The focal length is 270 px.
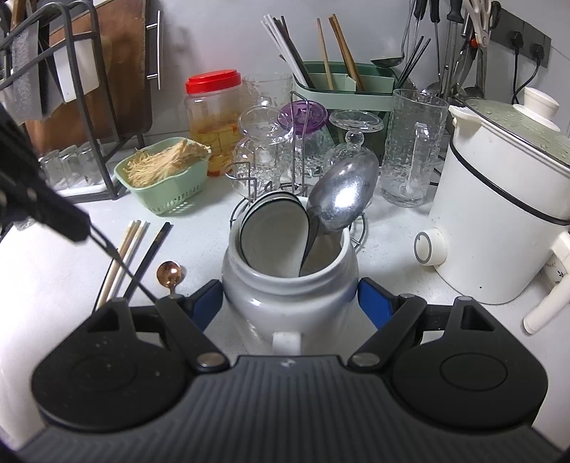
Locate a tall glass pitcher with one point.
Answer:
(415, 146)

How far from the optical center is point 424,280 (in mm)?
258

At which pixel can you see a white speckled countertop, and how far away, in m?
(200, 245), 0.308 m

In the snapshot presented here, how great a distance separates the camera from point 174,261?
0.278m

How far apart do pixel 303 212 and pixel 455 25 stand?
0.398 m

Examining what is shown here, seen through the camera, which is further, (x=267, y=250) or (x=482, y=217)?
(x=482, y=217)

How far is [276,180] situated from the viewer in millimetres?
320

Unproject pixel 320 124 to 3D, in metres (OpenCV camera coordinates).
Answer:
(0.034, -0.105, 0.271)

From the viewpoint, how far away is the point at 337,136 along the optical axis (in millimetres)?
293

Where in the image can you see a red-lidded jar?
[213,117]

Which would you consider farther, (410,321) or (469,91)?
(469,91)

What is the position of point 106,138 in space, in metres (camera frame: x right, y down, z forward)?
(-0.345, -0.155, 0.392)

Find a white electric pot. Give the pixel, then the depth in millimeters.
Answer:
(499, 221), 169 millimeters

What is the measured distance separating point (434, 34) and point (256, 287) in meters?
0.472

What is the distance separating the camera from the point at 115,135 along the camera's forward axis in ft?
1.259

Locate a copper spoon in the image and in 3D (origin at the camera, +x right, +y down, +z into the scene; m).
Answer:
(169, 272), at (-0.134, 0.057, 0.270)

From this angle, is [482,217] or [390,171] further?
[390,171]

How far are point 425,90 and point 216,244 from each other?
1.475 feet

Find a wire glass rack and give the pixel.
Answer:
[296, 170]

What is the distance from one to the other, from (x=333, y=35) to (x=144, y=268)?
45.7 cm

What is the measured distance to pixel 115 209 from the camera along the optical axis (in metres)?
0.369

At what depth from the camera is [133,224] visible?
0.330 metres

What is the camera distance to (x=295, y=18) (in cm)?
35.0
